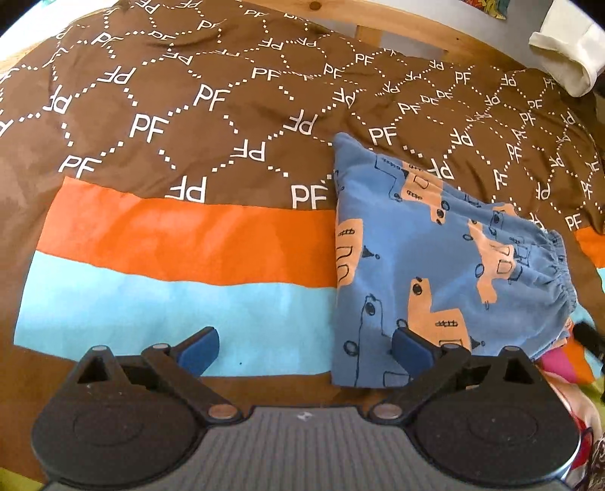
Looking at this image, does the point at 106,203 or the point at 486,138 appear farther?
the point at 486,138

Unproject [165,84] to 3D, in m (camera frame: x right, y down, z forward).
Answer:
(-0.133, -0.168, 0.201)

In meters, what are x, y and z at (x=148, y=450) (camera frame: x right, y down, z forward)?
(-0.033, 0.040, 0.042)

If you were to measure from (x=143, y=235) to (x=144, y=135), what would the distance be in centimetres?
9.5

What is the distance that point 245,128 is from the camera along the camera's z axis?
247 mm

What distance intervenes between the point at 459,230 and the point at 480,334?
89 millimetres

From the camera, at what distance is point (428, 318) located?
6.60 inches

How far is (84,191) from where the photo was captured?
15.3cm

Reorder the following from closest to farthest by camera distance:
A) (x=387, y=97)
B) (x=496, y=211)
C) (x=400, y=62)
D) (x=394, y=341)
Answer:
(x=394, y=341) → (x=496, y=211) → (x=387, y=97) → (x=400, y=62)

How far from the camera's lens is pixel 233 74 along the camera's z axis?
0.238 metres

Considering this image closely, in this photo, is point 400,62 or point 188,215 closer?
point 188,215

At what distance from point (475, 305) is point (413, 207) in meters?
0.096

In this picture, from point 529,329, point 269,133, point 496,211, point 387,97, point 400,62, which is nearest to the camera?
point 529,329

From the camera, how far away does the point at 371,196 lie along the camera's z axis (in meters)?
0.216

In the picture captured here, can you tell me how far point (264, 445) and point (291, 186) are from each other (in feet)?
0.699

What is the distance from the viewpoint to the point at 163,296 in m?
0.159

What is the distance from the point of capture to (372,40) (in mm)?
386

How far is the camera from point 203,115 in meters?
0.224

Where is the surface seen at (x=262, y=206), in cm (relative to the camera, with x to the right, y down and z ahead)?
(-3.5, -4.5, 22.3)

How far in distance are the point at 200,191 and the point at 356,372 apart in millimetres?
177

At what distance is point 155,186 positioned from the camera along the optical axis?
0.638 feet

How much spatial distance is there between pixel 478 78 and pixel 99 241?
23.30 inches

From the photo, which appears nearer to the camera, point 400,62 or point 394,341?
point 394,341
